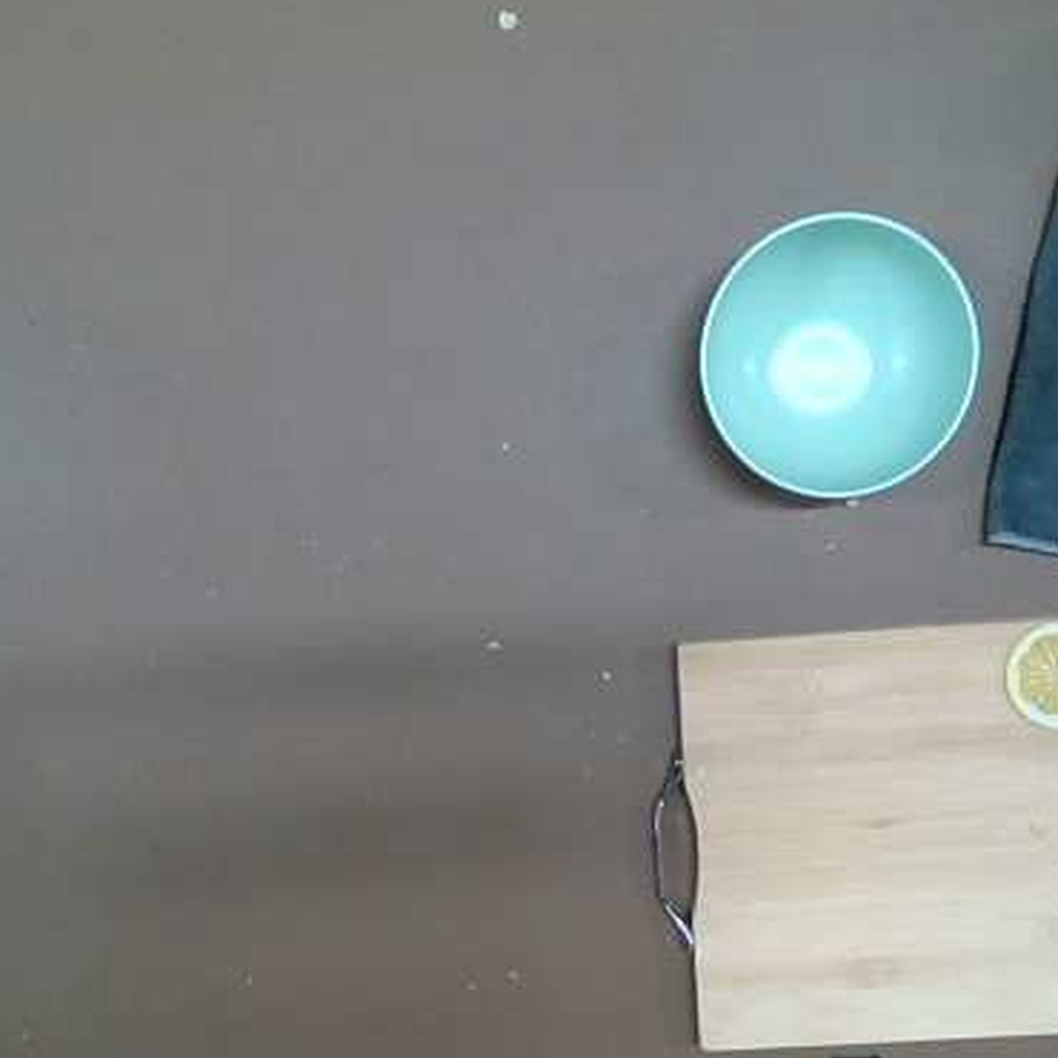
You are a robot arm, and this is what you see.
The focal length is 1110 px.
<question>The green bowl at <842, 327> narrower than 70 millimeters? Write 1 for yes and 0 for no.</question>
<answer>0</answer>
<question>On the screen, to get to the green bowl at <842, 327>, which vertical direction does the cutting board at <910, 847> need to take?</question>
<answer>Up</answer>
